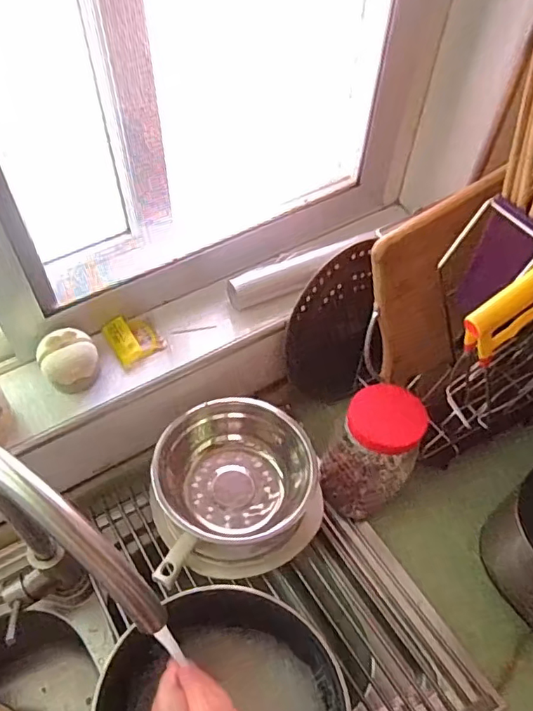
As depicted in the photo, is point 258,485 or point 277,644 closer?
point 277,644

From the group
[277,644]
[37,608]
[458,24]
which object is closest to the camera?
[277,644]

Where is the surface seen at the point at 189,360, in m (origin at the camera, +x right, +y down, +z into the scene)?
(-0.098, 0.016, 0.670)

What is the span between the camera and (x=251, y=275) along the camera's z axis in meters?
0.692

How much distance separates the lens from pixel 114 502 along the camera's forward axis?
2.252 feet

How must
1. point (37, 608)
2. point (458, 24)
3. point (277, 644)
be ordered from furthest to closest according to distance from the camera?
1. point (458, 24)
2. point (37, 608)
3. point (277, 644)

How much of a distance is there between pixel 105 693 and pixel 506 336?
1.569 ft

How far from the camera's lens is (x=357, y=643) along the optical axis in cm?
59.3

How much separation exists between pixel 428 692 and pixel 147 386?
1.607ft

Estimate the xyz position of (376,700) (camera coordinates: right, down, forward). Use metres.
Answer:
(0.128, 0.403, 0.553)

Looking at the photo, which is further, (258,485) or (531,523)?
(258,485)

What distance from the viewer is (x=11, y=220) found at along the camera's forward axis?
53.1 cm

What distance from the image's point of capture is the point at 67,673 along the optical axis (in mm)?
720

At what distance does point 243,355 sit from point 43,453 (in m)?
0.291

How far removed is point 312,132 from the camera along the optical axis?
3.180ft

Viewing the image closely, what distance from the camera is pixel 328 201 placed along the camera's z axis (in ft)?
2.485

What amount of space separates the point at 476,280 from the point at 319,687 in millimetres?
462

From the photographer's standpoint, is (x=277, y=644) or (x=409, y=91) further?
(x=409, y=91)

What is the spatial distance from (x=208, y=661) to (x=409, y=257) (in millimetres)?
498

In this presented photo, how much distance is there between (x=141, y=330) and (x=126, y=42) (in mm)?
279

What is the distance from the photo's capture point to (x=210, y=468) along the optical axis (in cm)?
67.3

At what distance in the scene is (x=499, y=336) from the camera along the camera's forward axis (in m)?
0.457

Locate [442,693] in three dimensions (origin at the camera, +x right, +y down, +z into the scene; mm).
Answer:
(203, 390, 553)
